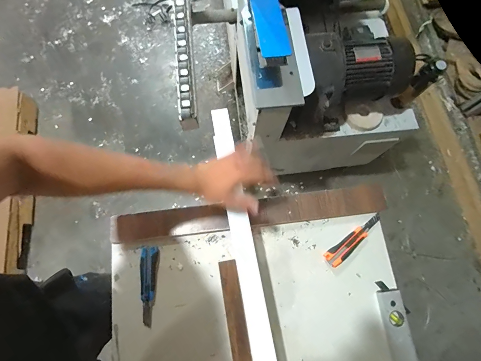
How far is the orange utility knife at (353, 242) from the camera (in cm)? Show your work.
Edge pixels: (325, 260), (380, 217)
Actual span across the line of sight ≈ 18.0 cm
Span in the image = √((380 − 325)² + (260 − 217)²) = 70 px
Focal length ≈ 270 px
Distance from the camera = focal length × actual span ÷ span in the image = 270 × 18.0 ÷ 70 = 69.4 cm
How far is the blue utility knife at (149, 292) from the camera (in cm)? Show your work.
Edge pixels: (153, 246), (145, 326)
Actual span across the line of sight ≈ 19.5 cm
Span in the image = √((153 − 145)² + (326 − 246)²) = 80 px
Distance from the camera = focal length × actual span ÷ span in the image = 270 × 19.5 ÷ 80 = 65.8 cm
